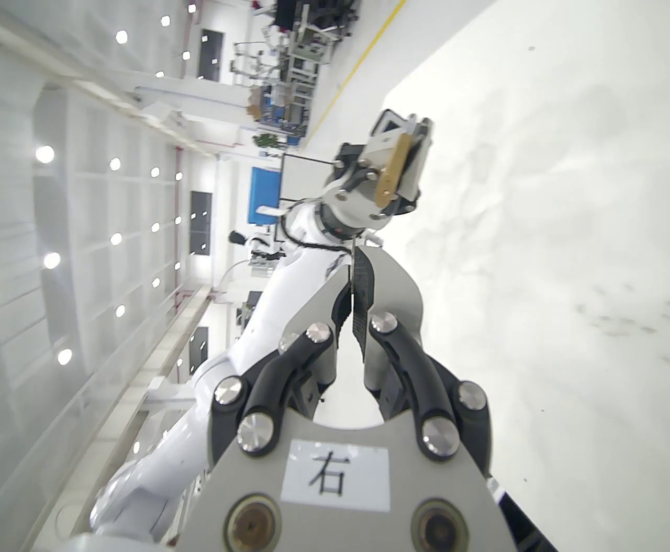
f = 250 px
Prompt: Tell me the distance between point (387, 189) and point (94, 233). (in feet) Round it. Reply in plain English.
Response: Estimated: 16 feet.

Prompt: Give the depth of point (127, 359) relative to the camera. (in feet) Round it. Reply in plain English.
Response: Approximately 14 feet.

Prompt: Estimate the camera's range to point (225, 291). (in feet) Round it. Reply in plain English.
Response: Maybe 20 feet.

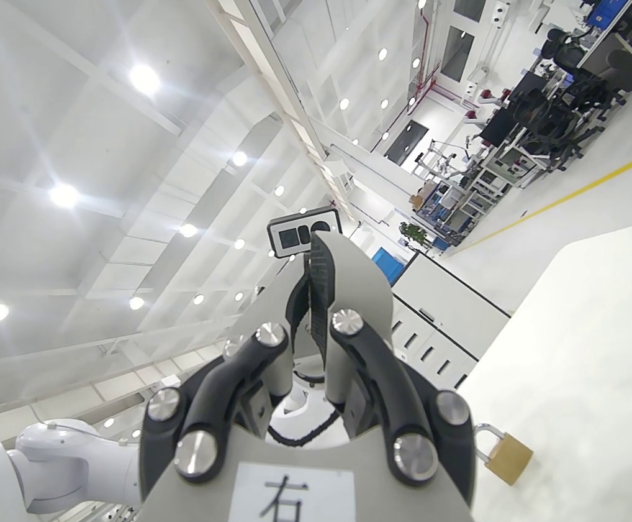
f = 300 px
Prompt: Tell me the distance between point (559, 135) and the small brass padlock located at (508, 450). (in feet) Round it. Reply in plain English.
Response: Estimated: 14 feet.

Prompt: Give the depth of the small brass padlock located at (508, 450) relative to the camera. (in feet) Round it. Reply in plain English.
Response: Approximately 1 foot.

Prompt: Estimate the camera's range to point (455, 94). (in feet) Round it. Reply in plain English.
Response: Maybe 18 feet.

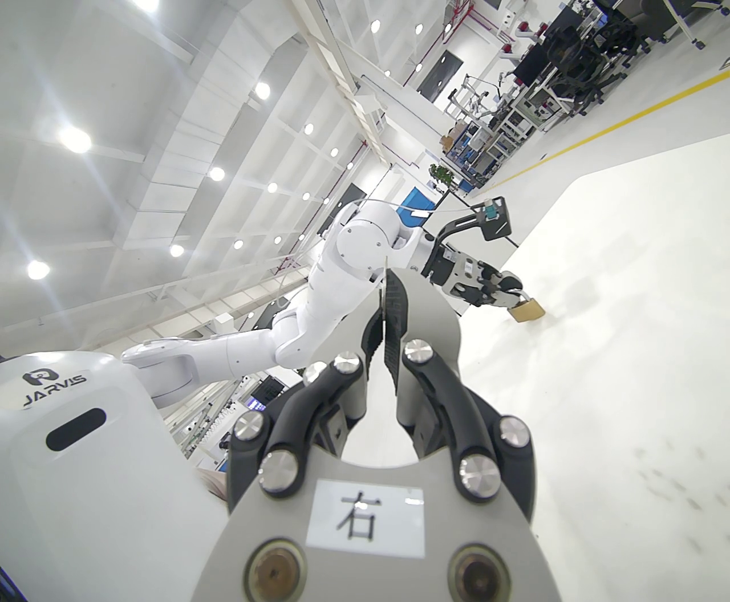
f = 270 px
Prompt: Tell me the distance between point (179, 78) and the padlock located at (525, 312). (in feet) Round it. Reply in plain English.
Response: Estimated: 12 feet.

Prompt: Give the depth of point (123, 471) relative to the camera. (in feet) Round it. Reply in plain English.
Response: Approximately 1 foot.

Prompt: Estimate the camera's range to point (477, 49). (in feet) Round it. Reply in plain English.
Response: Maybe 18 feet.

